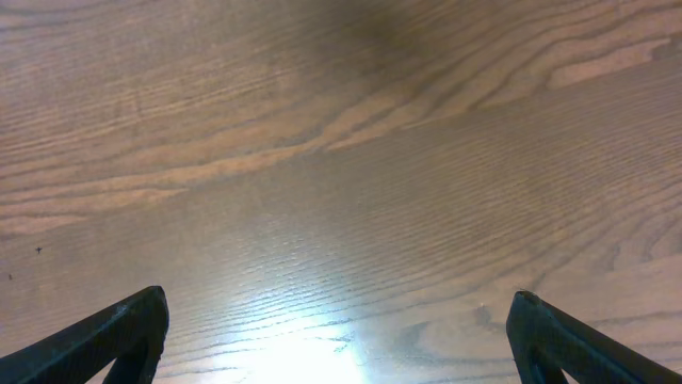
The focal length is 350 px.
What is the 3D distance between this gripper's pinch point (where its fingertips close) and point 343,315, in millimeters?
245

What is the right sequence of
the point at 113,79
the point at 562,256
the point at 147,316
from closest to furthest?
the point at 147,316, the point at 562,256, the point at 113,79

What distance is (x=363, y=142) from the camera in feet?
1.090

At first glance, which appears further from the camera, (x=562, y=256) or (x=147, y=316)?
(x=562, y=256)

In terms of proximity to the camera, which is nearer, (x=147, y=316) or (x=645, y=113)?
(x=147, y=316)

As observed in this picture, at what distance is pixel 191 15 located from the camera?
34.5cm

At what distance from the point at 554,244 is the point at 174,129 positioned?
1.251ft

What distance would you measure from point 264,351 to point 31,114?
0.334 m

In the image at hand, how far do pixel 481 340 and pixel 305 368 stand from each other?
6.54 inches

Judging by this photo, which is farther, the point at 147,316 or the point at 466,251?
the point at 466,251

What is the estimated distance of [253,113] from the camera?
33.8cm

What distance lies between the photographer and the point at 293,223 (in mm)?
331

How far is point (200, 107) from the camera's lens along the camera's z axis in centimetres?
34.1

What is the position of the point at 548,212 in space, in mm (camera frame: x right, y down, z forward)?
(197, 21, 322)

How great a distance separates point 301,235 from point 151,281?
153 mm

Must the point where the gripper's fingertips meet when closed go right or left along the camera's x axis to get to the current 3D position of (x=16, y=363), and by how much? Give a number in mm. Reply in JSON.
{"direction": "left", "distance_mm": 53}

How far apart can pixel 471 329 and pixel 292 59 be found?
0.309m

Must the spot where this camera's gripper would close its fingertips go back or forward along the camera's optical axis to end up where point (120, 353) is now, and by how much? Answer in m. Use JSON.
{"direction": "back", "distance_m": 0.018}

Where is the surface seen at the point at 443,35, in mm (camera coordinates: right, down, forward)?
(103, -150, 334)

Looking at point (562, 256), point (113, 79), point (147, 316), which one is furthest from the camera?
point (113, 79)

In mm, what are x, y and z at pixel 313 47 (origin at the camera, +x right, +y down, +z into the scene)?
(-24, -140, 339)

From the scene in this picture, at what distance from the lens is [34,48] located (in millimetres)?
350

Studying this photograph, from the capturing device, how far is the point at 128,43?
34.7 cm

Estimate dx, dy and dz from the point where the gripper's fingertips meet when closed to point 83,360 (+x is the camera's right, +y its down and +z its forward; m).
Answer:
(-0.049, -0.002, -0.029)

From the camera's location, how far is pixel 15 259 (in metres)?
0.340

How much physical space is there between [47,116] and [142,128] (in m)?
0.100

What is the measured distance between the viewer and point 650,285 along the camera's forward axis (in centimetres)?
31.5
